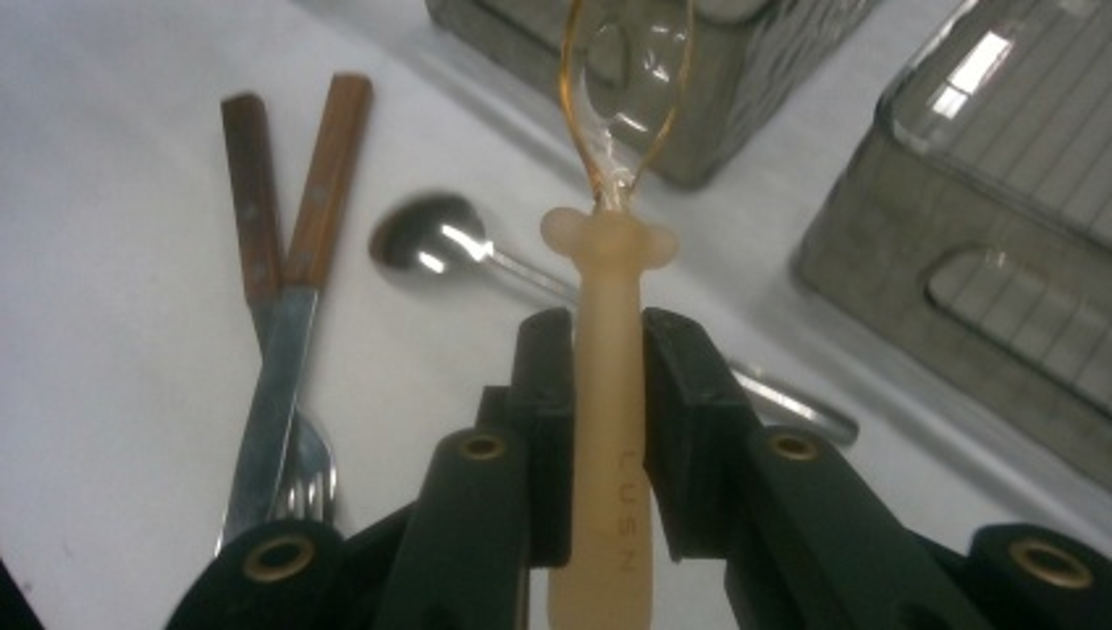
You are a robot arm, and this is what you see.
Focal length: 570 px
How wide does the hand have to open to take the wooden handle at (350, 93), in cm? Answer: 1.6 centimetres
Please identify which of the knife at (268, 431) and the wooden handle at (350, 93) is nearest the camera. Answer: The knife
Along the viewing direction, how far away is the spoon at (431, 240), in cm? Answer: 20.7 centimetres
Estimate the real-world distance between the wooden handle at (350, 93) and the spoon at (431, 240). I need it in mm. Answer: 78 millimetres
